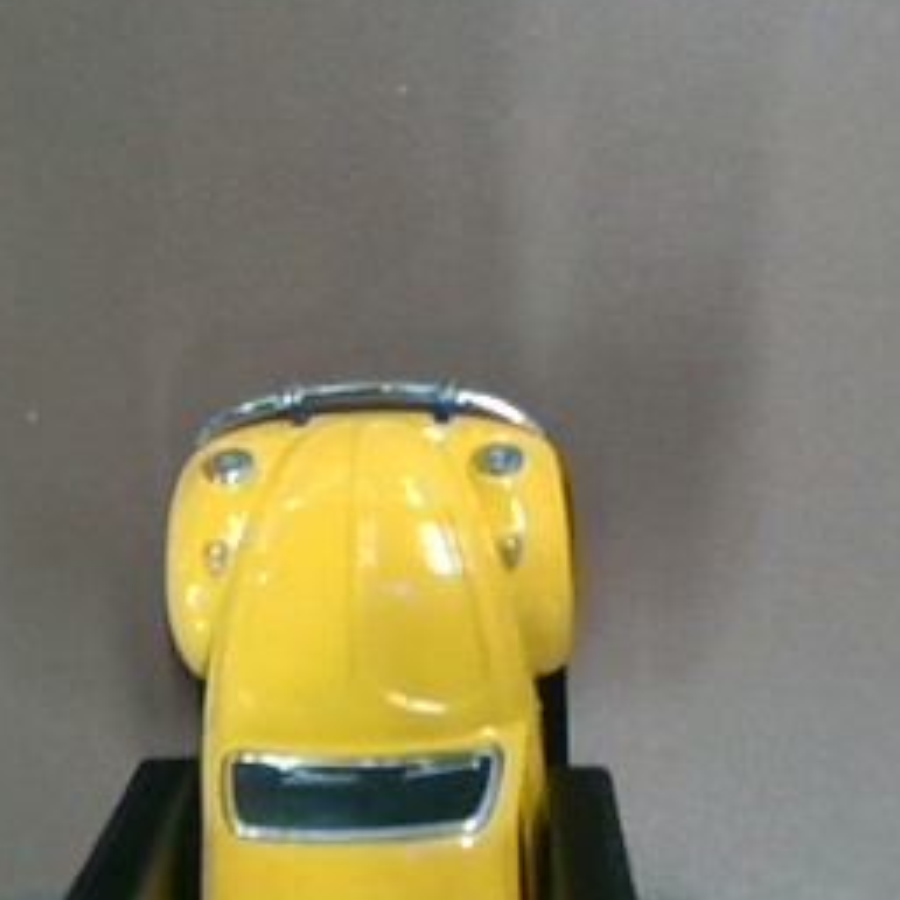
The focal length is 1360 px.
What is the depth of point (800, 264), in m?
0.168
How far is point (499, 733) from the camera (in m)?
0.139
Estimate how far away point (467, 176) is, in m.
0.167
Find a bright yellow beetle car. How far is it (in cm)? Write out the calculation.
Location: (365, 534)
Endpoints: (204, 782), (544, 782)
Apparent size = 544 - 204 = 340 px
Physical size ≈ 3.5 cm
Distance from the camera = focal length * physical size / apparent size = 1360 * 3.5 / 340 = 14.0 cm
